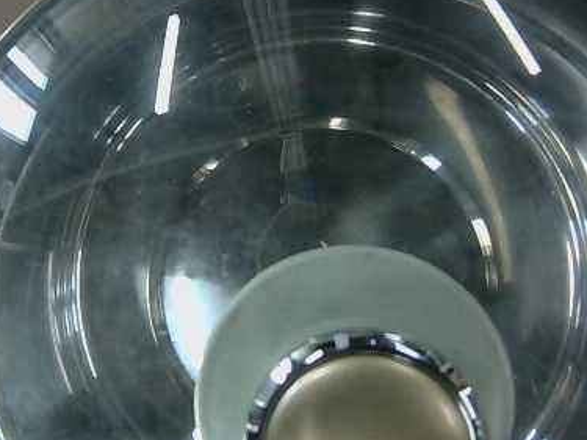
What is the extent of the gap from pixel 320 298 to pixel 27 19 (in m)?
0.107

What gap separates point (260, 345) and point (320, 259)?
22 mm

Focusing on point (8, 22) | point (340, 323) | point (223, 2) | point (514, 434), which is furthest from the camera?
point (8, 22)

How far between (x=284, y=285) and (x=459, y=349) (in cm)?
3.9

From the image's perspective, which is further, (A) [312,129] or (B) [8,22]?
(B) [8,22]

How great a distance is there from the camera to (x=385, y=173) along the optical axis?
0.887ft

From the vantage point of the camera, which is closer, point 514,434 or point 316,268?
point 316,268

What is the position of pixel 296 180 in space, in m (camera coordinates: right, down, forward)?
(0.001, -0.015, 0.273)

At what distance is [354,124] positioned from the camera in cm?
26.4

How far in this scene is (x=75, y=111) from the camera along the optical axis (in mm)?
213

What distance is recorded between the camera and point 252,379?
151mm

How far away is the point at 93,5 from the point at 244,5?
1.76 inches

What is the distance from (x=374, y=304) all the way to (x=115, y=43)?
0.110 metres

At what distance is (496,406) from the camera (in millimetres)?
157

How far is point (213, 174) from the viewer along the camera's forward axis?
27.0 centimetres

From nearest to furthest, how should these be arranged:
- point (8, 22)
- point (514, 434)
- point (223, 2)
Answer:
1. point (223, 2)
2. point (514, 434)
3. point (8, 22)

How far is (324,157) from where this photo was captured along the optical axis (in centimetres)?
27.1

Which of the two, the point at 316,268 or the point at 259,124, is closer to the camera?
the point at 316,268

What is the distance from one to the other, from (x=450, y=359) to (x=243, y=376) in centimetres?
4.3

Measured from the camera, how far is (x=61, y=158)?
21.9 cm

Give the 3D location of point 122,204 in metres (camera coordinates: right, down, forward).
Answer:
(-0.061, -0.006, 0.255)

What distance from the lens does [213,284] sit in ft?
0.909

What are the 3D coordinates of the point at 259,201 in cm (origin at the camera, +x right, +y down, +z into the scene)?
(-1.3, -0.7, 27.4)
